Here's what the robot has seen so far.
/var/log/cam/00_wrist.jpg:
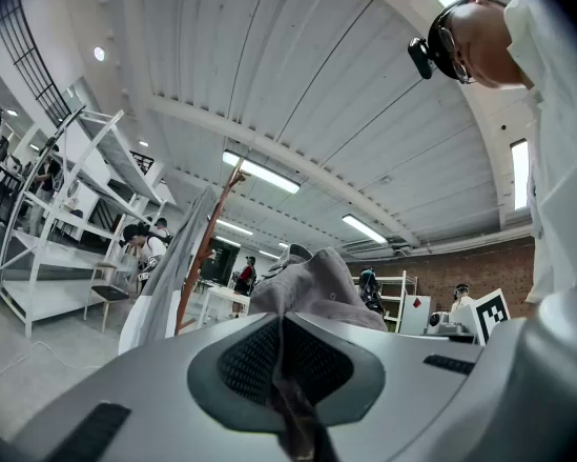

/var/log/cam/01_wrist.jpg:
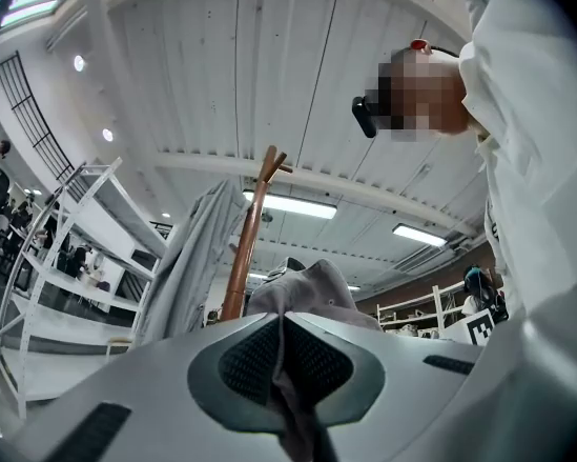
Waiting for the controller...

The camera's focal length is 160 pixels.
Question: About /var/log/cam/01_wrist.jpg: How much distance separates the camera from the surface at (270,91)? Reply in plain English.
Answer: Close to 4.0 ft.

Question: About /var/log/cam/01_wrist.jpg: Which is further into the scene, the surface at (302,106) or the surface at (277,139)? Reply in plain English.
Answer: the surface at (277,139)

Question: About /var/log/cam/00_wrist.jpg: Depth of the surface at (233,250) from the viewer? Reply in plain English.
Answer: Close to 19.0 ft.

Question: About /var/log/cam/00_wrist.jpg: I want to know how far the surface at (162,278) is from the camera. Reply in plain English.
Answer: Approximately 1.5 ft.

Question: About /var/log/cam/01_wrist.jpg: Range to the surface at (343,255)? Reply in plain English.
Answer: 12.3 ft, roughly.

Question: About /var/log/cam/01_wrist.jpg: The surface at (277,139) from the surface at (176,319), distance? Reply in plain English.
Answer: Best guess: 6.2 ft.

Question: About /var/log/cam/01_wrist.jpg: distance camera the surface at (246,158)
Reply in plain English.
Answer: Estimated at 6.2 ft.

